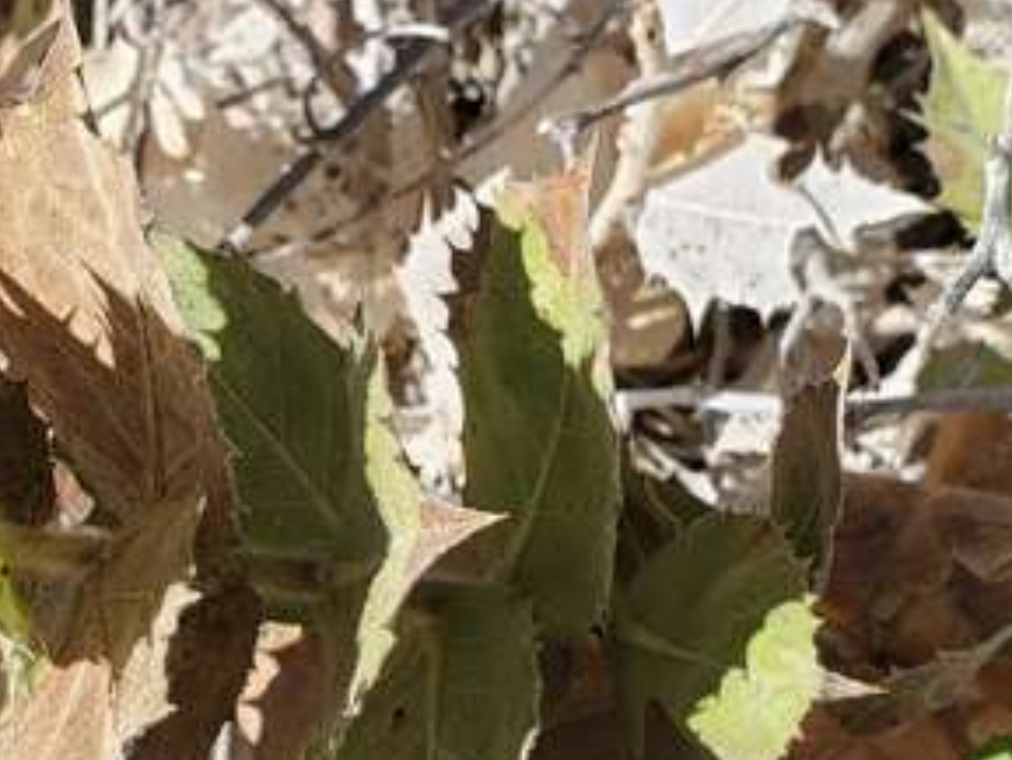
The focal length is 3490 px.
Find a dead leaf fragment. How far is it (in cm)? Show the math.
Position in the image: (92, 299)
Endpoints: (61, 22), (155, 502)
Size in pixels = √((155 − 61)² + (502 − 22)²) = 489 px
Real size ≈ 3.6 cm
Depth = focal length × real size ÷ size in pixels = 3490 × 3.6 ÷ 489 = 25.7 cm
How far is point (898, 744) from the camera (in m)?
0.31
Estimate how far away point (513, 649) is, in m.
0.28
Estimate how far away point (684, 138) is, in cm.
37.0
